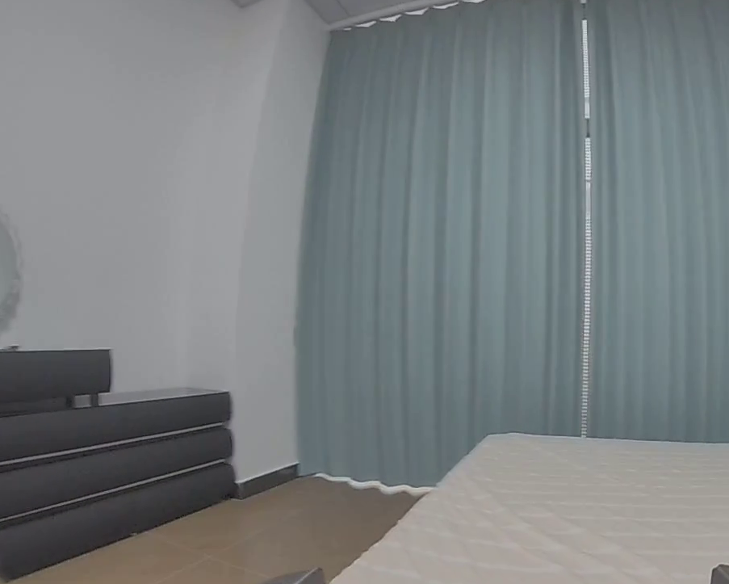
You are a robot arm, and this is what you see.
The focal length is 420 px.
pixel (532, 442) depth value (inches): 54.8
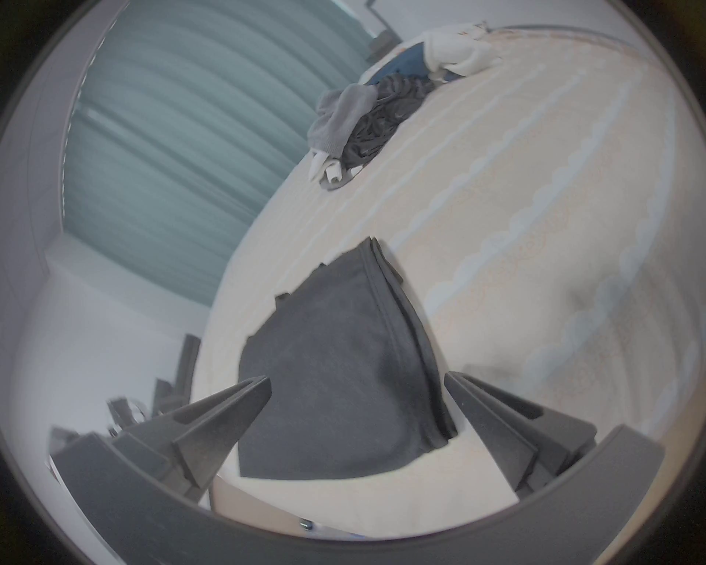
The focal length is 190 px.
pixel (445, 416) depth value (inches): 3.6
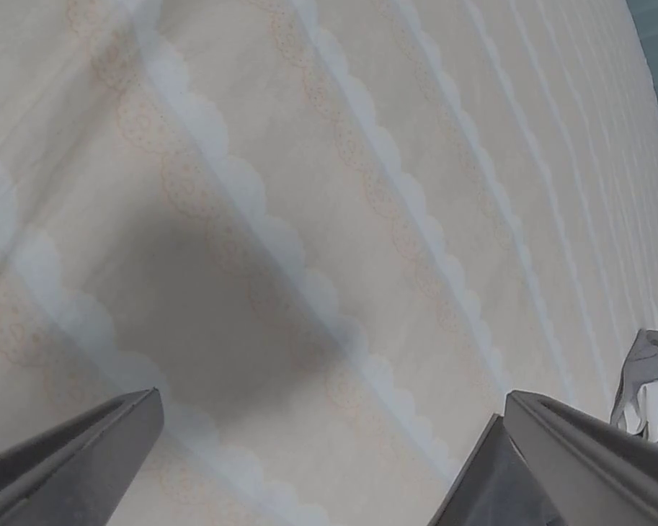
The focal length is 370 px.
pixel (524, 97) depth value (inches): 10.8
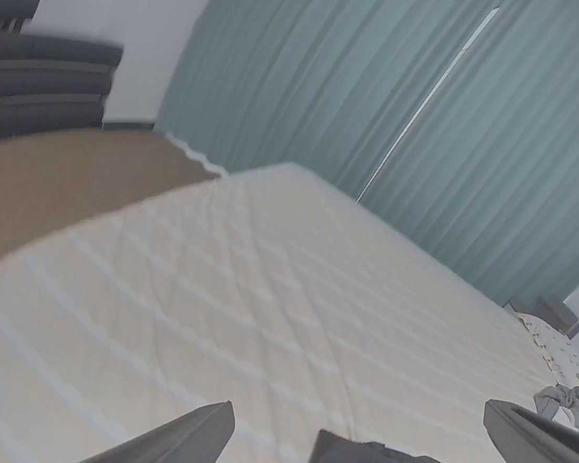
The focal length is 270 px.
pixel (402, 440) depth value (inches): 12.2
